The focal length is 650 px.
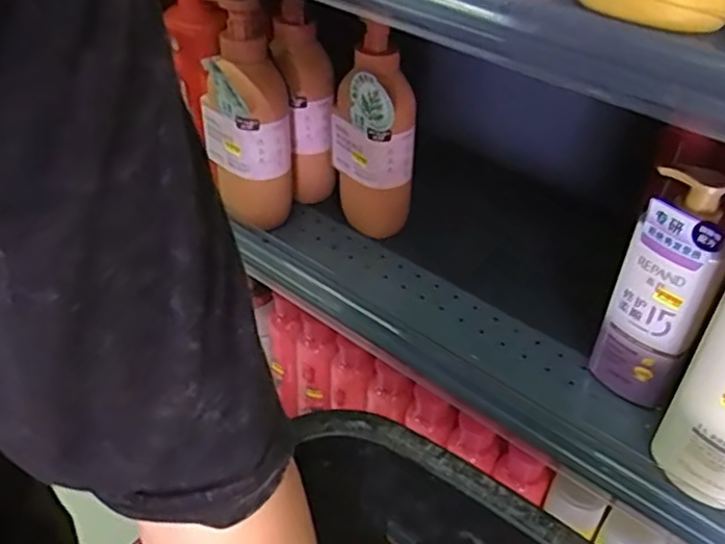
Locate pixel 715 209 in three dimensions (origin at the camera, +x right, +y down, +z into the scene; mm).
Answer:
(262, -47, 462)

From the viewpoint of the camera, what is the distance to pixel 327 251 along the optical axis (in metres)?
0.739

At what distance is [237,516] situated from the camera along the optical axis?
10.79 inches

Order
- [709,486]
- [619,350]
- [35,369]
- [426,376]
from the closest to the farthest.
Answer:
[35,369], [709,486], [619,350], [426,376]

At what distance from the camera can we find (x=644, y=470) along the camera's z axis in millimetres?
513

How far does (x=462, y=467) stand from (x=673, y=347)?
230 millimetres

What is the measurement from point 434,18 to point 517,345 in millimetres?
326

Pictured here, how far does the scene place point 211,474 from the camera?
26.5 cm

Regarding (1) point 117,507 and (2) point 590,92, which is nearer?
(1) point 117,507

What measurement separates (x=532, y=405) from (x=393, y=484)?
19.6 centimetres

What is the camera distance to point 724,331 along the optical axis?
0.419m

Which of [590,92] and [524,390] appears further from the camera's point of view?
[524,390]

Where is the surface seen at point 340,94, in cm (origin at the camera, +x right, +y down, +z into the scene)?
(-2.2, -18.3, 68.0)

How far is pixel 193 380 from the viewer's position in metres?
0.239

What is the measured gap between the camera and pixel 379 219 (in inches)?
29.34

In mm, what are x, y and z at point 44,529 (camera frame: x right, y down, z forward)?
(-246, 201, 535)

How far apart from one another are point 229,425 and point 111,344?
0.059m

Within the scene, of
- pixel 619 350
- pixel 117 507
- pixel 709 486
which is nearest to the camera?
pixel 117 507

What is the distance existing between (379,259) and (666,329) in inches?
12.52

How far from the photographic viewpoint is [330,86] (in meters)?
0.703

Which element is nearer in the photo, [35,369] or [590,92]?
[35,369]

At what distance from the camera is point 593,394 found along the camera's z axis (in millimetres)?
579

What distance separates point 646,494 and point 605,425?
6.5cm
